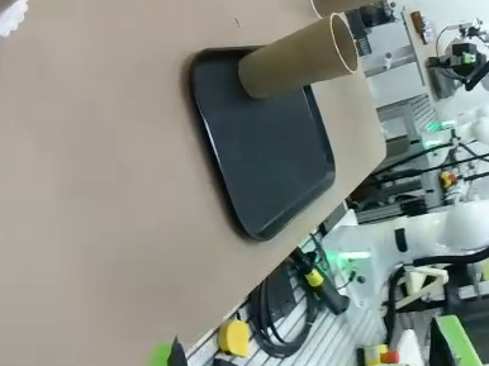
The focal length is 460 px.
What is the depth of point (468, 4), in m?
3.296
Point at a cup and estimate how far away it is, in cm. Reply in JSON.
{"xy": [314, 53], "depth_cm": 58.4}
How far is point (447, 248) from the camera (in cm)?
97.4
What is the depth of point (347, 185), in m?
0.934
